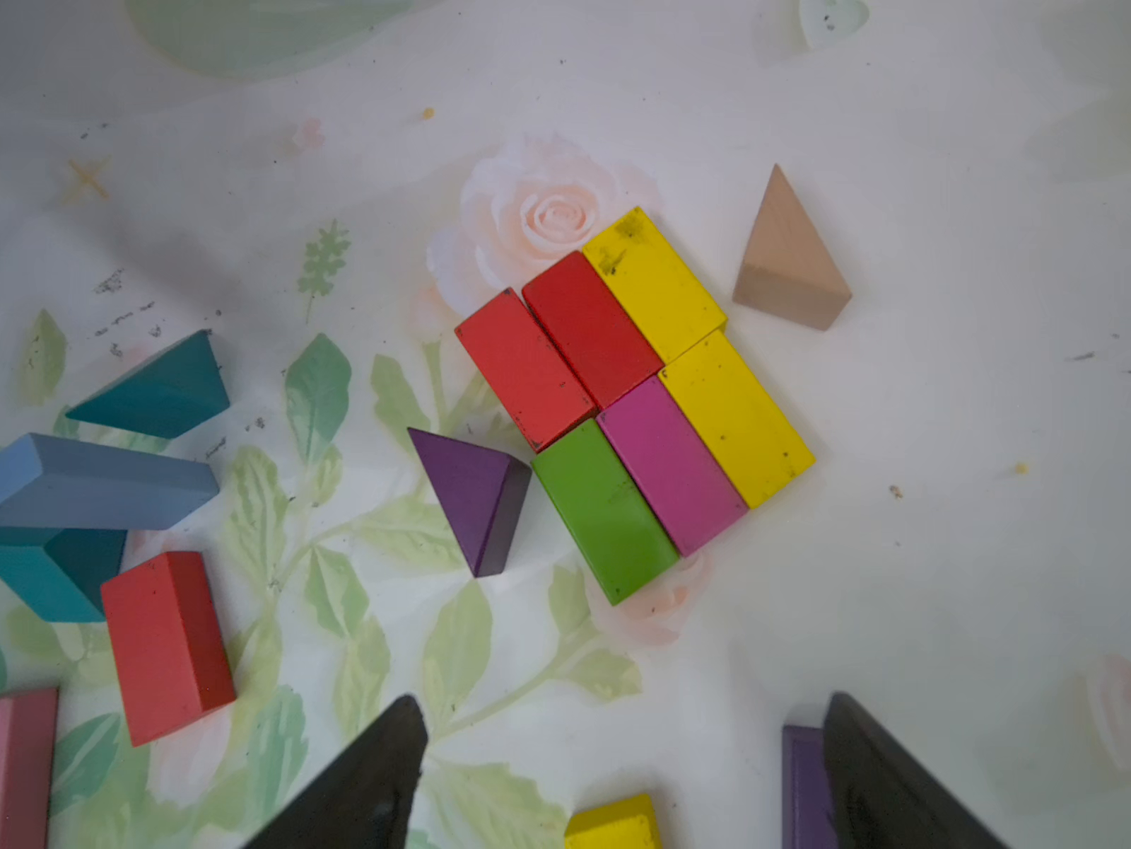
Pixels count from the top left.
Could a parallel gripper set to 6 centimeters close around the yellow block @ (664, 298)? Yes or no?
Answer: yes
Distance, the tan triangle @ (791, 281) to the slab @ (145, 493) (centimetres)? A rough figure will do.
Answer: 26 centimeters
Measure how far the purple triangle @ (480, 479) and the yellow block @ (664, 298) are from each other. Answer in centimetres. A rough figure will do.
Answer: 10 centimeters
